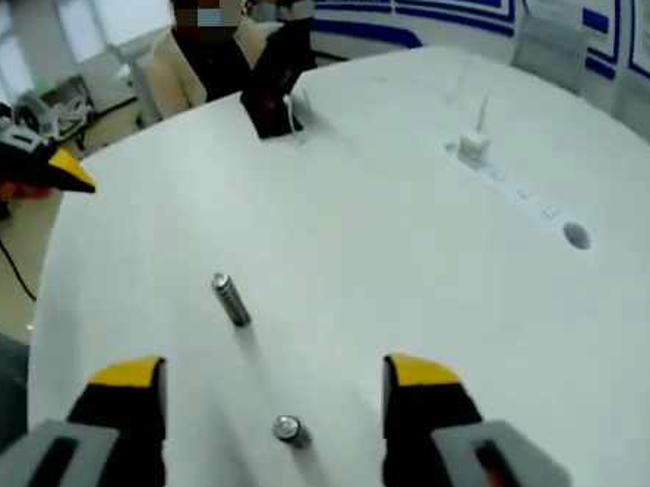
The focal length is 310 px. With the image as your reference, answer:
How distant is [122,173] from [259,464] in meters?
0.500

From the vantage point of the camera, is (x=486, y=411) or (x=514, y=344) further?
(x=514, y=344)

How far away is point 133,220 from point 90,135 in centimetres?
375.9

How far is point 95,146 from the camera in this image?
244.3 cm

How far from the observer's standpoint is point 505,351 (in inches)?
7.88

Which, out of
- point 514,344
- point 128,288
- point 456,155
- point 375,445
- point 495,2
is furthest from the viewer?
point 495,2

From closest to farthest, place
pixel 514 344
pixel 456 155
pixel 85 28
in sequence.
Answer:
1. pixel 514 344
2. pixel 456 155
3. pixel 85 28

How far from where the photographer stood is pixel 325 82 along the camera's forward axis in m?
0.617

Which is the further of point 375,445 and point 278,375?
point 278,375

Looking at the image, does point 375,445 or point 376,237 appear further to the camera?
point 376,237

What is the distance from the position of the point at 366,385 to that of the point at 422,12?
2.705m

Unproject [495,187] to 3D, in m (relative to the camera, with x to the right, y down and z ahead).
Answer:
(0.208, -0.061, 0.327)

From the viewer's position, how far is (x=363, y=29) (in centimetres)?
258.3

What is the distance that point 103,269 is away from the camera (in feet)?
0.951

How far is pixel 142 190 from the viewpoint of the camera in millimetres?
394

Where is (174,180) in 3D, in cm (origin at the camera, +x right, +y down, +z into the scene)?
(-21.7, -9.0, 40.3)

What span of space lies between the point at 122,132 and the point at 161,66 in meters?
2.605

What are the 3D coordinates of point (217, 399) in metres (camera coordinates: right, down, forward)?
(-0.074, 0.117, 0.195)

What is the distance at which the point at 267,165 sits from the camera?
0.398 metres

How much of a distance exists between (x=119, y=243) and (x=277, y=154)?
247mm

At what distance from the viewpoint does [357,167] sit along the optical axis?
37.6 centimetres

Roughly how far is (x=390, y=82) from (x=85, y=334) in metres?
0.684

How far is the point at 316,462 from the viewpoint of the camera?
0.163 meters
